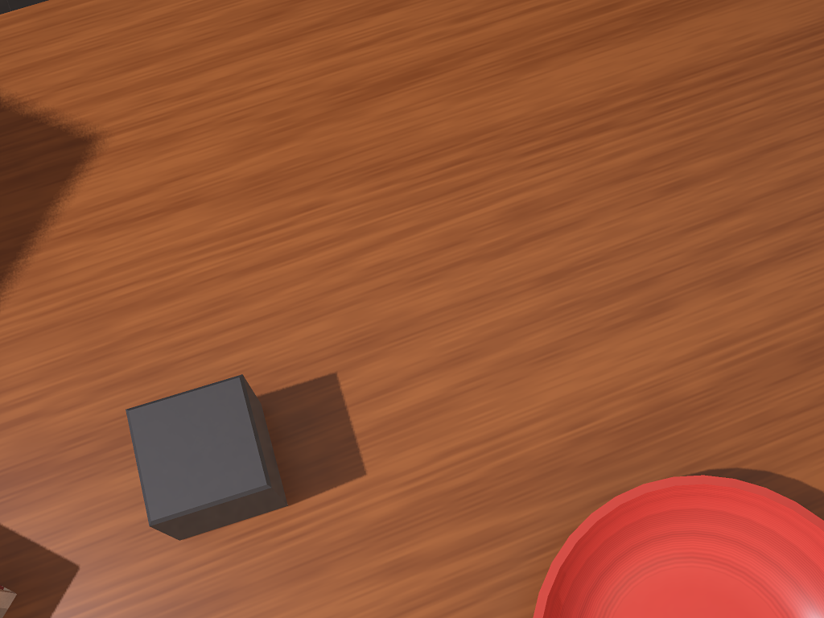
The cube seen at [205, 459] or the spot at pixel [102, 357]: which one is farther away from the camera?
the spot at pixel [102, 357]

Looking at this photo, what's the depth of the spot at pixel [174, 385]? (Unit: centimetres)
around 33 cm

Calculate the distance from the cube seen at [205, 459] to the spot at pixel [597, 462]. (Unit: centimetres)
around 14 cm

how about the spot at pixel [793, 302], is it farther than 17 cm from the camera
yep

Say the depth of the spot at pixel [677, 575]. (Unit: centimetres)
around 30 cm

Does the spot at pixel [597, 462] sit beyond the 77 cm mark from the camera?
nope

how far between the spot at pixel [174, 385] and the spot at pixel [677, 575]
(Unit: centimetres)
around 20 cm

